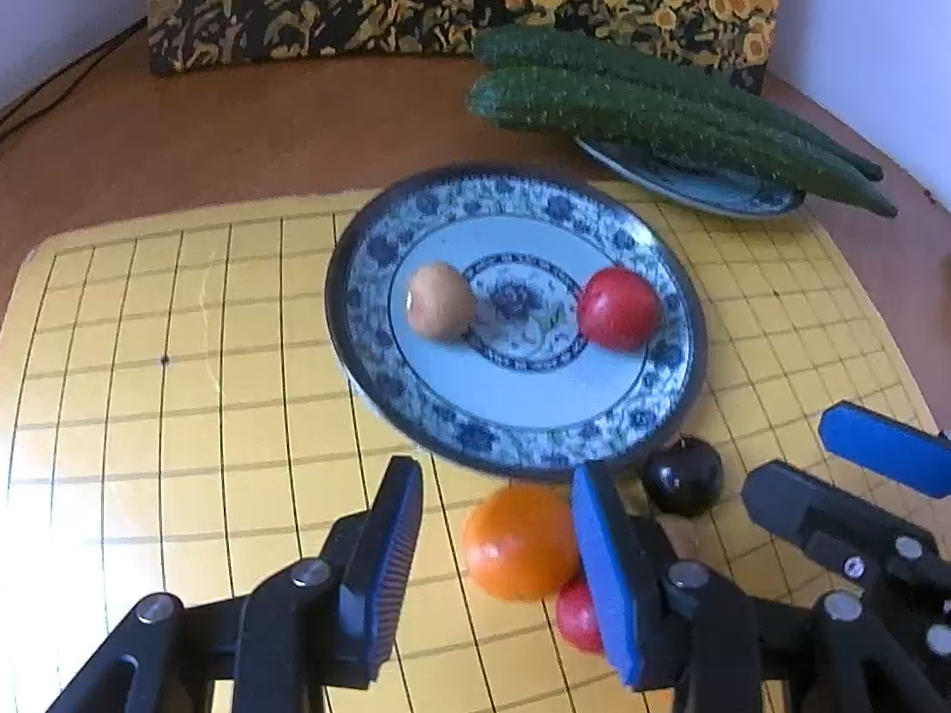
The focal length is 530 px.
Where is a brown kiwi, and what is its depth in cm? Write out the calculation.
Position in the image: (441, 301)
Endpoints: (440, 262), (440, 342)
Span in the image = 342 - 262 = 80 px
Physical span ≈ 2.8 cm
Depth = focal length × physical span / span in the image = 530 × 2.8 / 80 = 18.6 cm
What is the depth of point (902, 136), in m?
0.399
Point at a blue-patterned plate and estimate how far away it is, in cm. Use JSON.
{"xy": [515, 429], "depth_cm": 17.7}
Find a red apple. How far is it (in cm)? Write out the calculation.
Position in the image: (619, 308)
Endpoints: (581, 291), (657, 330)
Span in the image = √((657 - 581)² + (330 - 291)²) = 85 px
Physical span ≈ 3.2 cm
Depth = focal length × physical span / span in the image = 530 × 3.2 / 85 = 20.0 cm
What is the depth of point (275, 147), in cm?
25.0
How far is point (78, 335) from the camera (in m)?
0.166
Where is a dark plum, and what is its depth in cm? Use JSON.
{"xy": [682, 480], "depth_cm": 15.7}
